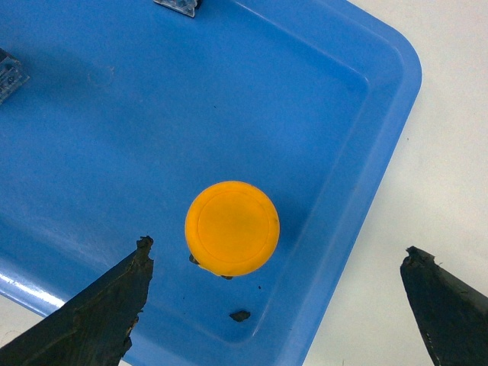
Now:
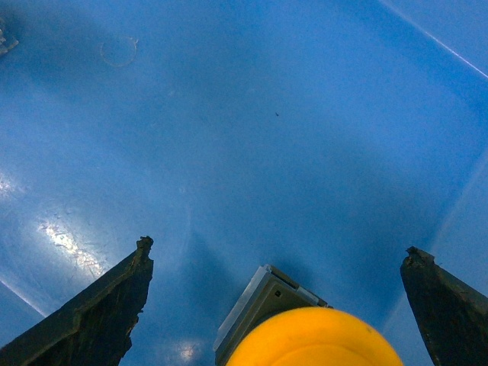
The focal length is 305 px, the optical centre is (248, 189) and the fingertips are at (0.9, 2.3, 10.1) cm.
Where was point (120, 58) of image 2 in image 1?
[103, 81]
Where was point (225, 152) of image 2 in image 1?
[182, 135]
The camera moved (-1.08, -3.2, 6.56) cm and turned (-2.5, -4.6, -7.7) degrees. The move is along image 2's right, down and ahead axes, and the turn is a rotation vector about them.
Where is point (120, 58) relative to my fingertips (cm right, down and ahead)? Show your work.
Same point in image 1: (103, 81)
Lens distortion: small
With the camera's turn undone = (103, 81) rotated by (2.5, 4.6, 7.7) degrees = (146, 53)
Disparity in x = 146 − 120 = 26 px
Pixels from centre = 146 − 248 = -102 px
Depth = (focal length × move right − pixels from centre × move ahead) / disparity = (305 × (-1.08) − (-102) × 6.56) / 26 = (-329.4 − (-669.12)) / 26 = 339.72 / 26 = 13.1 cm
Right of the camera = (x − centre x) × depth / focal length = (120 − 248) × 13.1 / 305 = -5.5 cm
Down from the camera = (y − centre y) × depth / focal length = (58 − 189) × 13.1 / 305 = -5.6 cm
Offset = (right, down, depth) − fingertips = (-5.5, -5.6, 13.1) − (0.9, 2.3, 10.1) = (-6.4, -7.9, 3.0) cm
Would the fingertips close on that exact spot? no
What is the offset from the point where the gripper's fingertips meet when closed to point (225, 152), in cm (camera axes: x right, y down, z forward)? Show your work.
Same point in image 1: (182, 135)
Lens distortion: small
With the camera's turn undone = (182, 135) rotated by (2.5, 4.6, 7.7) degrees = (215, 115)
Disparity in y = 115 − 152 = -37 px
Pixels from centre = 115 − 189 = -74 px
Depth = (focal length × move down − pixels from centre × move ahead) / disparity = (305 × (-3.2) − (-74) × 6.56) / (-37) = (-976 − (-485.44)) / (-37) = -490.56 / (-37) = 13.3 cm
Right of the camera = (x − centre x) × depth / focal length = (225 − 248) × 13.3 / 305 = -1.0 cm
Down from the camera = (y − centre y) × depth / focal length = (152 − 189) × 13.3 / 305 = -1.6 cm
Offset = (right, down, depth) − fingertips = (-1.0, -1.6, 13.3) − (0.9, 2.3, 10.1) = (-1.9, -3.9, 3.2) cm
Would the fingertips close on that exact spot? no
